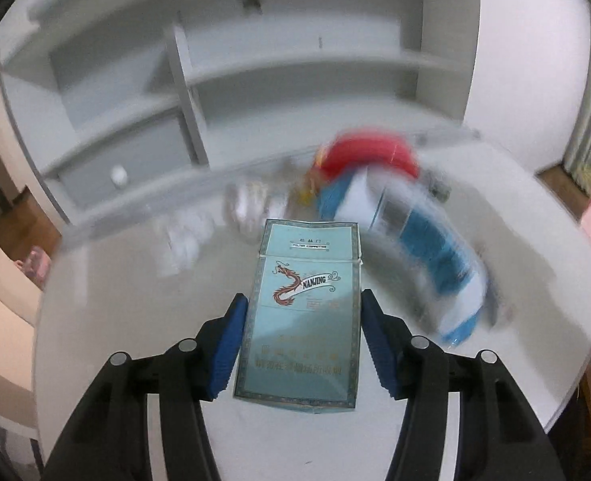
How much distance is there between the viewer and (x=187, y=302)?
0.20m

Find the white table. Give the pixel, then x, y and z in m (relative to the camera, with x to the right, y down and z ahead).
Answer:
(140, 328), at (-0.145, 0.083, 0.186)

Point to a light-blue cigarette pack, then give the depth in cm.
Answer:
(300, 316), 10.4 cm

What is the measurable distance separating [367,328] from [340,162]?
0.457ft

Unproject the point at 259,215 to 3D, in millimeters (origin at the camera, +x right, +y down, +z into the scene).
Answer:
(-39, -27, 264)

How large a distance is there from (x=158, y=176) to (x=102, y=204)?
0.12 m

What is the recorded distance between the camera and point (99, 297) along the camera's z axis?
0.682ft

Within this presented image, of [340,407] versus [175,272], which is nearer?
[340,407]

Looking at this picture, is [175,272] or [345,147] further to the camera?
[175,272]

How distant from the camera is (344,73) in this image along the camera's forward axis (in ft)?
1.27

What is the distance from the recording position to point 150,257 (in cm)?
23.8

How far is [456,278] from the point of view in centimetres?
15.1

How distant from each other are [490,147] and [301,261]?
47.6 cm

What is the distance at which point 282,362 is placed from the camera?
0.305ft

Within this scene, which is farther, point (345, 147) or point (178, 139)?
point (178, 139)

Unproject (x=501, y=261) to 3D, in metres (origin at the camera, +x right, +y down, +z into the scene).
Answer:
(0.220, 0.024, 0.194)

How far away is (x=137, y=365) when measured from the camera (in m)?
0.06

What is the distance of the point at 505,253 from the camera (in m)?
0.20

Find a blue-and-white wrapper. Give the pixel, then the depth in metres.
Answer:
[432, 256], 0.157 metres

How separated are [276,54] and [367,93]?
0.21 metres
